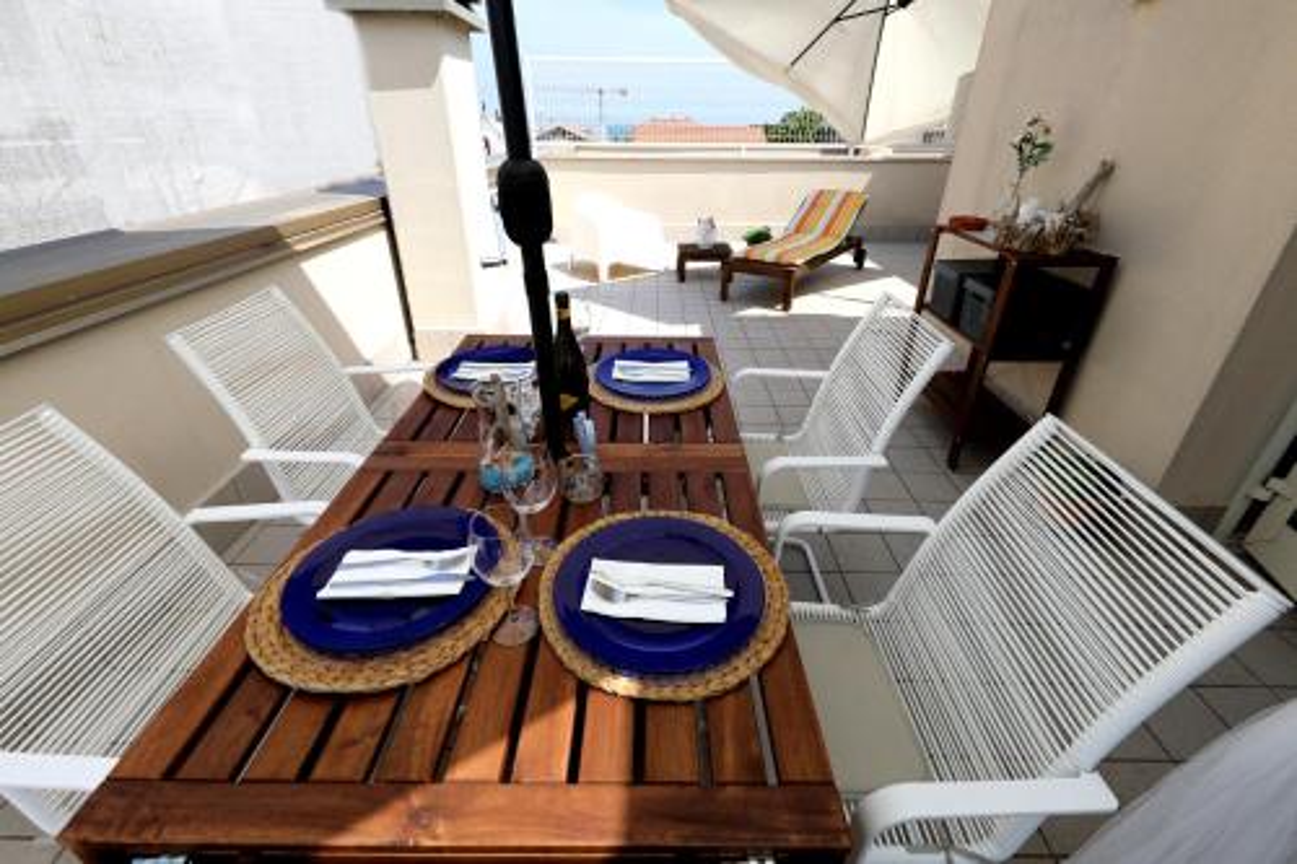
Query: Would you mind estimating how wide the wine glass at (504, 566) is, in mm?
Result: That'd be about 82 mm.
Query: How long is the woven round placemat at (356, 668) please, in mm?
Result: It's 313 mm long.
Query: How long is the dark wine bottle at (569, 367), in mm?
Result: My estimate is 287 mm.
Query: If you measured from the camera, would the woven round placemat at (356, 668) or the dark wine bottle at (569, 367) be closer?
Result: The woven round placemat, I think.
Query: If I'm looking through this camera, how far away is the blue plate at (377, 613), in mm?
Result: That's 933 mm.
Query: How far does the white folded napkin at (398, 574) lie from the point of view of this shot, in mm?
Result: Looks like 976 mm.
